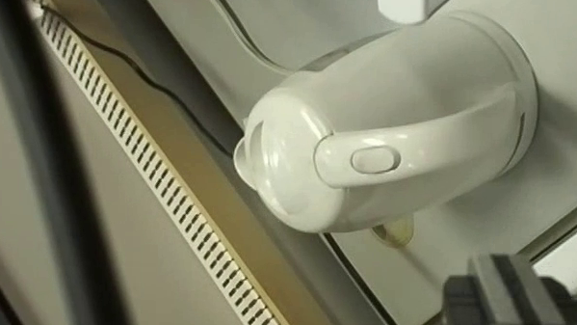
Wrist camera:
[request] Measure the straight-line distance from the spot at 445,114 to the spot at 310,99. (Unit: inches) A rough figure will do. Say it as you would aloud.
[reply] four inches
[request] The spot at 445,114 closer than the spot at 137,272? (yes/no)
[reply] yes
[request] How far back from the lens is the spot at 458,211, in inches? A rough figure will do. Say it as you would aloud.
[reply] twenty-nine inches
